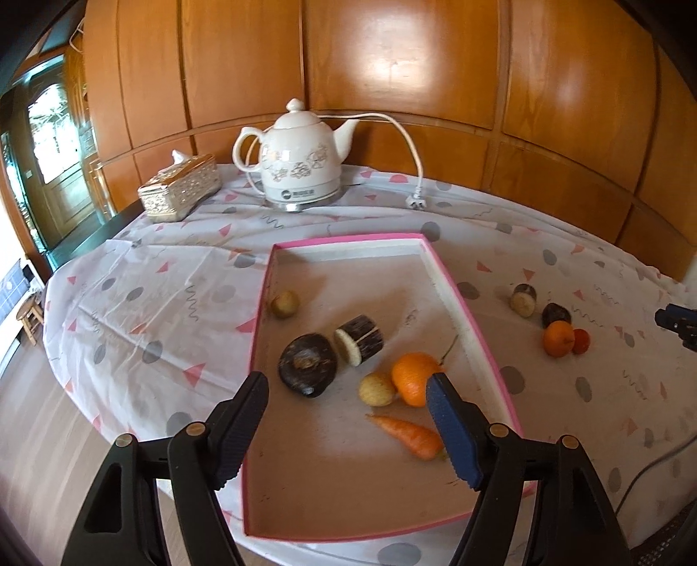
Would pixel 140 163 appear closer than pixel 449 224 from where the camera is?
No

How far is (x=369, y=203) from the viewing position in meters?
0.447

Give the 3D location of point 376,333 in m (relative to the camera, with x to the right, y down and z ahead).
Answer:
(0.023, 0.024, 0.207)

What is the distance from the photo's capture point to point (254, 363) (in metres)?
0.196

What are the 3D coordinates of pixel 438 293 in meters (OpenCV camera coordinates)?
(0.101, -0.011, 0.284)

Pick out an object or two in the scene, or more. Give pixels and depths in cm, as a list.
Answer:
- orange mandarin [412, 377]: 17.7 cm
- pink-rimmed cardboard tray [479, 345]: 20.5 cm

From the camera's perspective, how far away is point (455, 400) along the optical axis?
0.283 ft

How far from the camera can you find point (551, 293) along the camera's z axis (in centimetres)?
29.9

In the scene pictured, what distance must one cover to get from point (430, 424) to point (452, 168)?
1.565 ft

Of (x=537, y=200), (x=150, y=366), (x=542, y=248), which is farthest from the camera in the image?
(x=537, y=200)

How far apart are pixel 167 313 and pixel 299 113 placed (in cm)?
37.5

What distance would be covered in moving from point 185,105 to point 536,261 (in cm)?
90.2

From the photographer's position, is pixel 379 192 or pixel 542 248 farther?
pixel 379 192

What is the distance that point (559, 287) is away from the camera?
1.014 ft

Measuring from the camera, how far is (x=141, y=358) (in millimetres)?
223

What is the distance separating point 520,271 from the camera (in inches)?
12.94

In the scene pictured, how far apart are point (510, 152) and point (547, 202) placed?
0.134 metres

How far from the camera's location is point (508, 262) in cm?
34.1
